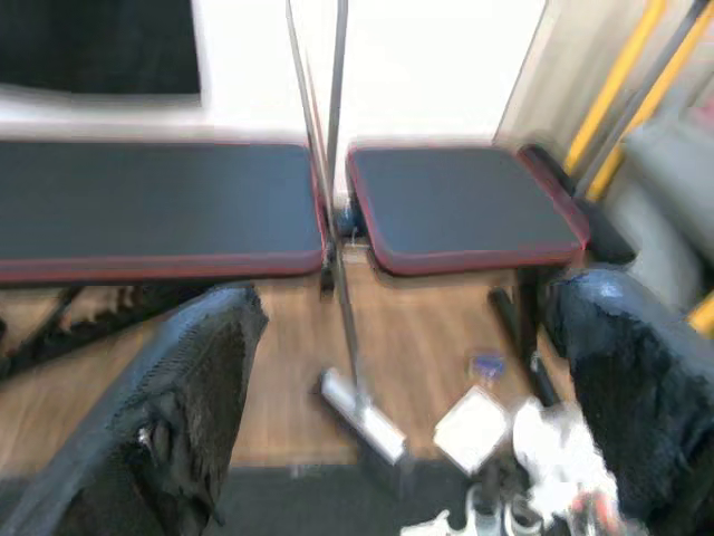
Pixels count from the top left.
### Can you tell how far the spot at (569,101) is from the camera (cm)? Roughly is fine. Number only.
133

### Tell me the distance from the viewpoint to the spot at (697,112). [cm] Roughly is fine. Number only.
123

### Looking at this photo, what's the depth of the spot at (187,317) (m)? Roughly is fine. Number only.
0.08

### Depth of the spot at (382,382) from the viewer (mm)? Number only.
969

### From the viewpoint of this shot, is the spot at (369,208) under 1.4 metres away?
yes

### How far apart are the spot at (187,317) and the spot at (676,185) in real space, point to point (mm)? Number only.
1241

